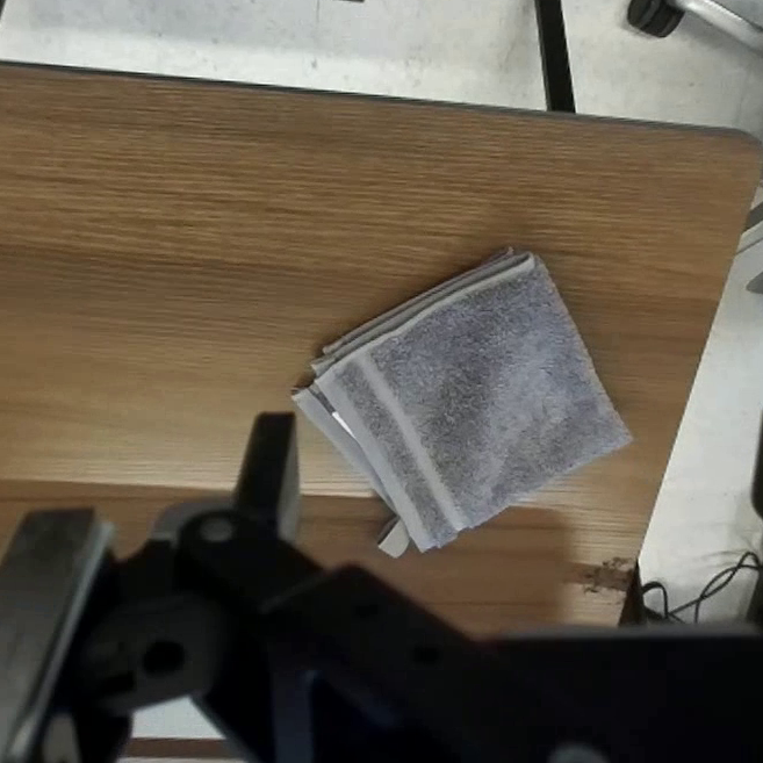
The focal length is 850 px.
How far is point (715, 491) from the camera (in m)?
1.565
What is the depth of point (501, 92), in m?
1.196
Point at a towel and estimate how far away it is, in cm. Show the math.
Location: (458, 404)
Endpoints: (351, 463), (578, 338)
Size in the image = sqrt((578 - 351)^2 + (463 - 338)^2) = 259 px
Physical size ≈ 18.1 cm
Depth = focal length * physical size / size in the image = 850 * 18.1 / 259 = 59.4 cm
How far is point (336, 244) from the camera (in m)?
0.539
